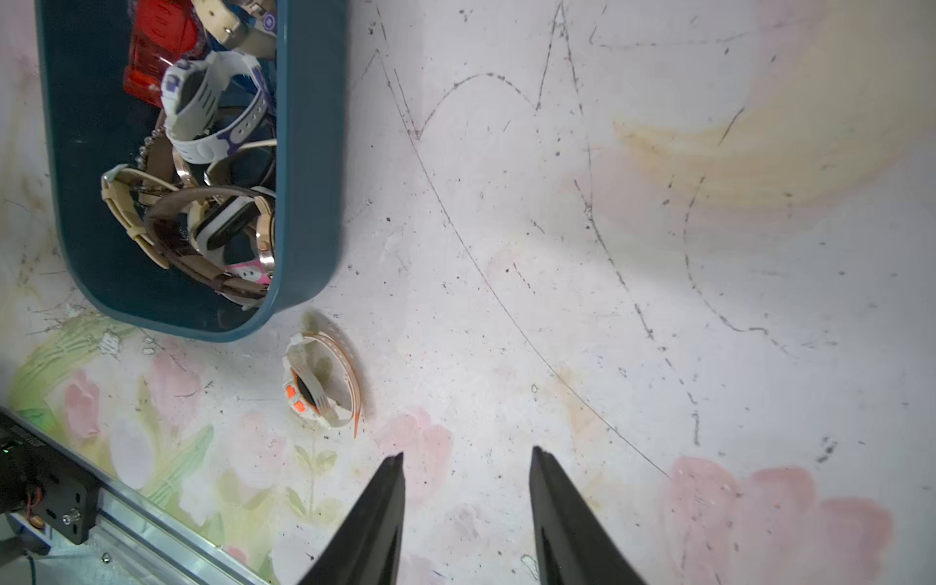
(1) Which is closer to the hand's fingertips, the teal storage box at (99,123) or the white watch at (190,116)?
Solution: That would be the white watch.
